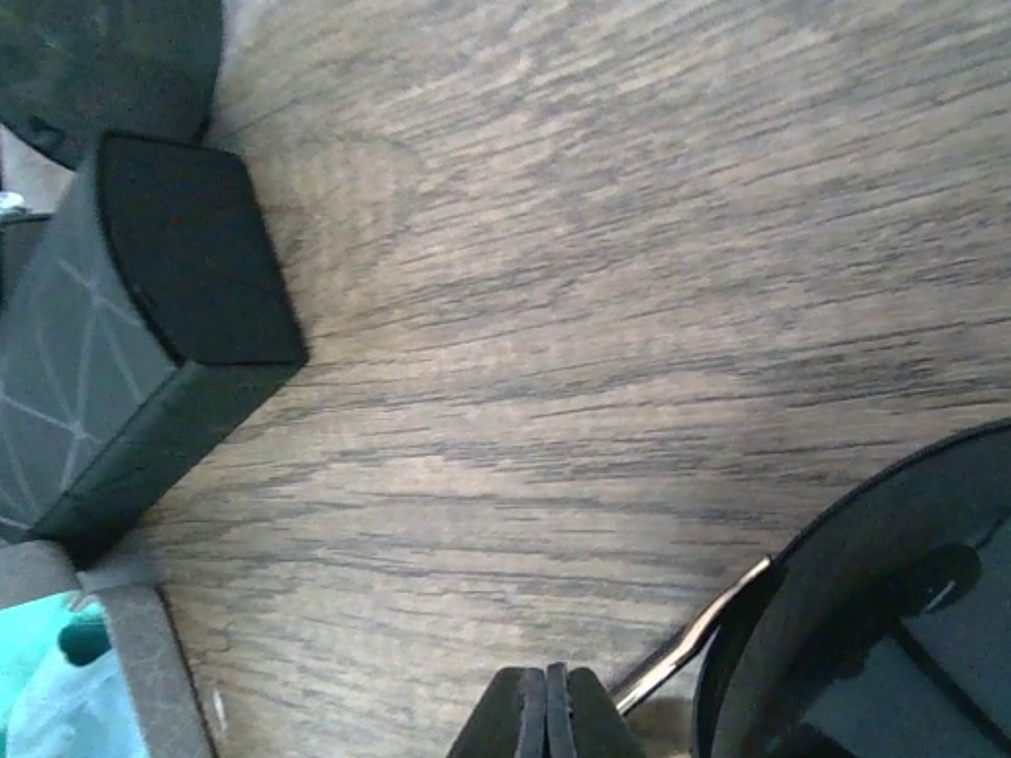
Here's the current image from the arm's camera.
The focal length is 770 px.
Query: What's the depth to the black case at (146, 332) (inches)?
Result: Around 5.5 in.
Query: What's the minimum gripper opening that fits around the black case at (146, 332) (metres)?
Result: Probably around 0.058 m.
